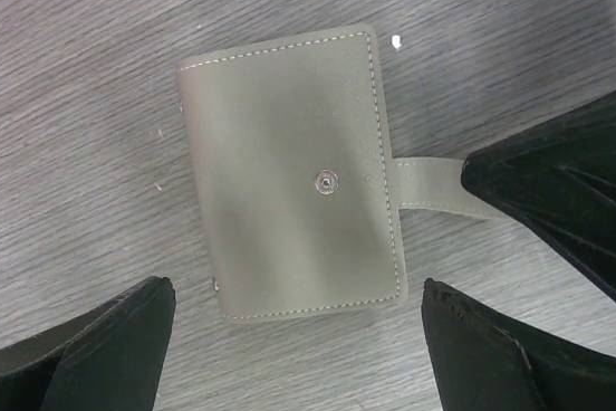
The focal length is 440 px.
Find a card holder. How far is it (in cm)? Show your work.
Position in the image: (301, 185)
Opposite edges: (314, 33), (367, 306)
Span in the image = √((367 - 314)² + (306 - 33)²) = 278 px
Real span ≈ 10.2 cm
Depth = focal length · real span / span in the image = 440 · 10.2 / 278 = 16.1 cm
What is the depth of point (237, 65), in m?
0.157
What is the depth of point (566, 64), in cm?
16.7
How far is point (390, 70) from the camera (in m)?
0.171
